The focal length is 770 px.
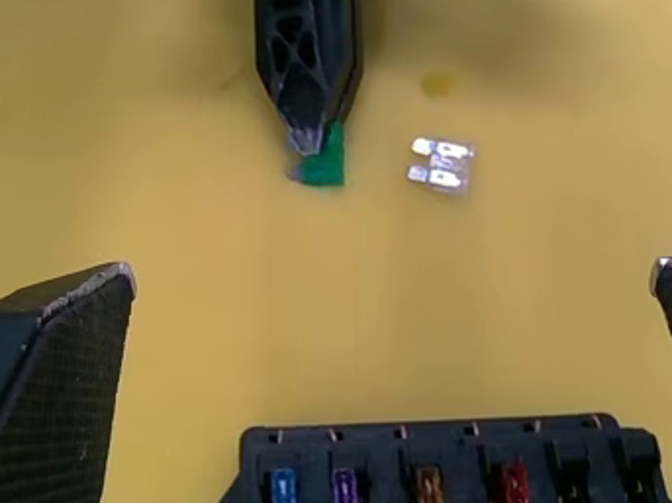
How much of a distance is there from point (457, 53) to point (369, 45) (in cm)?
2.9

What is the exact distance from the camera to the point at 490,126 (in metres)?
0.237

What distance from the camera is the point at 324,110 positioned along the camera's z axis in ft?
0.704

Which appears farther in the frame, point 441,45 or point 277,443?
point 441,45

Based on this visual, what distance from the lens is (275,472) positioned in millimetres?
164

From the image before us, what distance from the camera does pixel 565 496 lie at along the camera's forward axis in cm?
17.0

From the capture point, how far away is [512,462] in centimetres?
16.8

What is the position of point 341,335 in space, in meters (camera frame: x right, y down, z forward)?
(0.001, 0.022, 0.204)

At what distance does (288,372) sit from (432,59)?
0.114 metres

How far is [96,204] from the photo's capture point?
212 mm

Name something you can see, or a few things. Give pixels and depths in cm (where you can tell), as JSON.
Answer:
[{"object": "clear fuse", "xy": [443, 169]}, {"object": "green fuse", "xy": [322, 169], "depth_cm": 22.3}]

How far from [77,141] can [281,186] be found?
0.200ft

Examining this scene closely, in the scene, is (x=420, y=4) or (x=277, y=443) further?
(x=420, y=4)

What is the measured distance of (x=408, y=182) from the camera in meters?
0.225

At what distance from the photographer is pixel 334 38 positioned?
214 mm

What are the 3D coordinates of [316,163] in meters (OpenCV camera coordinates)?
(-0.006, -0.026, 0.223)
